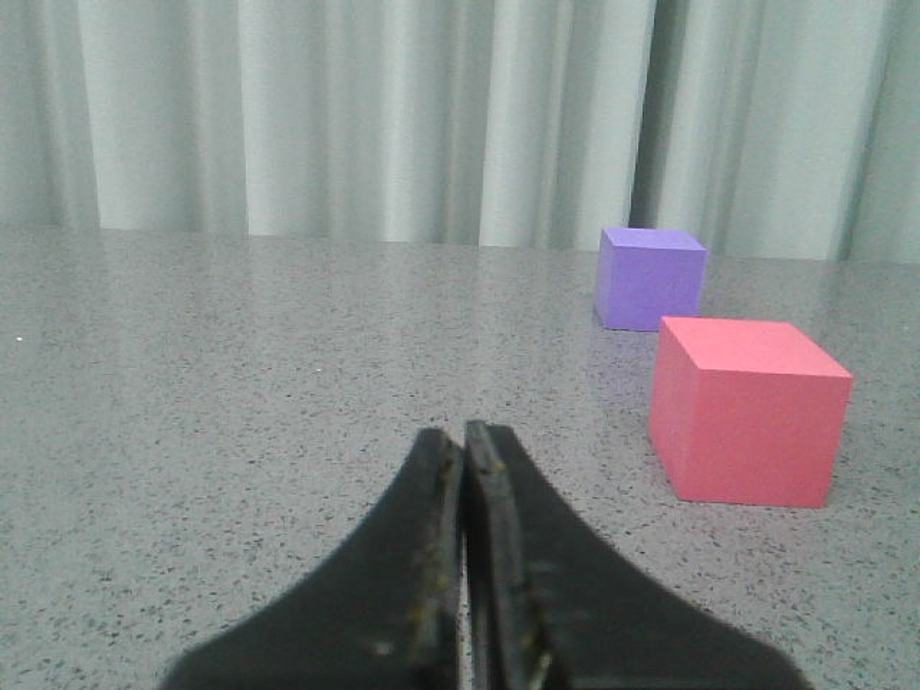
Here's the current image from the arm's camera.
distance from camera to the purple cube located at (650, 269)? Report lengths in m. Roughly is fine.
0.47 m

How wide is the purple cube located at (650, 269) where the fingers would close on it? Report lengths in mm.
70 mm

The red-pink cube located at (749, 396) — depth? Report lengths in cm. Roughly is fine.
28 cm

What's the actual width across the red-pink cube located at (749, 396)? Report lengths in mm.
82 mm

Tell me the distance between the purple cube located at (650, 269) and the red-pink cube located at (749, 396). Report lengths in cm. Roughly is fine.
20 cm

